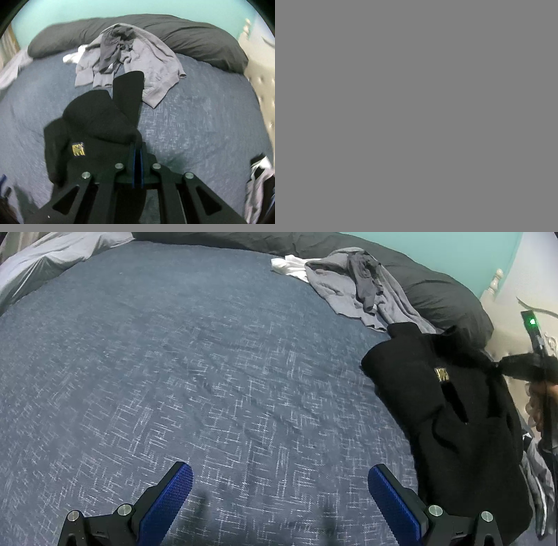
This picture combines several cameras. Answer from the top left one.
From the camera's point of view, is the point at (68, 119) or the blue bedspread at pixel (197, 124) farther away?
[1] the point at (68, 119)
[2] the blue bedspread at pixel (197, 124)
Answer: 2
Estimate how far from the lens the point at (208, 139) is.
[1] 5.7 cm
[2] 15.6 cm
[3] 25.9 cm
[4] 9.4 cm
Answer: 3
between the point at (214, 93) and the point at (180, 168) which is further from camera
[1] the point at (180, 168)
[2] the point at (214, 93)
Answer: 2
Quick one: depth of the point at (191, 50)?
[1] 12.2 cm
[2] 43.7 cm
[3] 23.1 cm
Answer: 2
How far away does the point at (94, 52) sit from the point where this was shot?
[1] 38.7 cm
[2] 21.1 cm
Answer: 1
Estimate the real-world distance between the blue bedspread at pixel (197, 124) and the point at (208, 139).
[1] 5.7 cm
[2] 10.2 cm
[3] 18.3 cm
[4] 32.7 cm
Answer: 1
